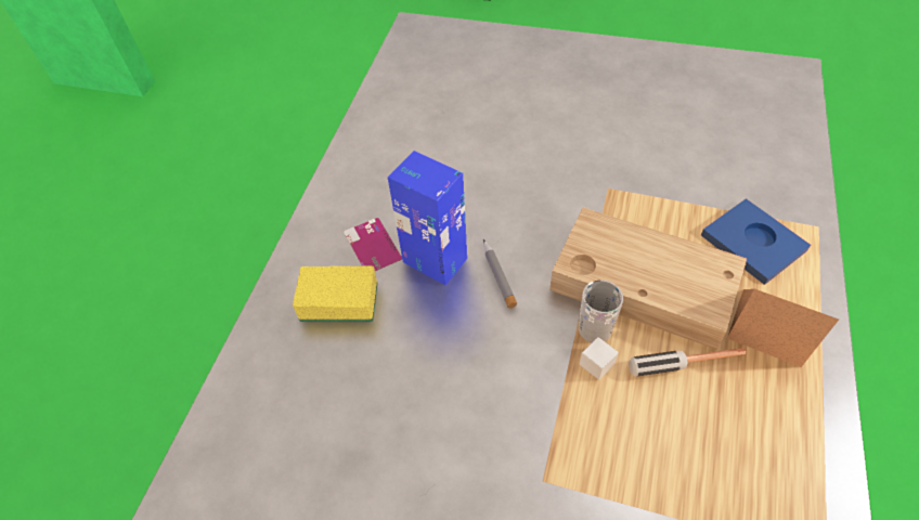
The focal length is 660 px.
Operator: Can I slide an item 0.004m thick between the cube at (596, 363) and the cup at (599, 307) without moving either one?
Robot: yes
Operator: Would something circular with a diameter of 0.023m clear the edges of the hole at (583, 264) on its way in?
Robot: yes
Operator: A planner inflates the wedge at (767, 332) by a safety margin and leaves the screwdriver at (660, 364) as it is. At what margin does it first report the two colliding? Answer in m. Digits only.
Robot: 0.013
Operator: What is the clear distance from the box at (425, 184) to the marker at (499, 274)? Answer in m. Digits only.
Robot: 0.023
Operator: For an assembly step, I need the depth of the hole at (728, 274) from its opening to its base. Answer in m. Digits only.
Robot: 0.007
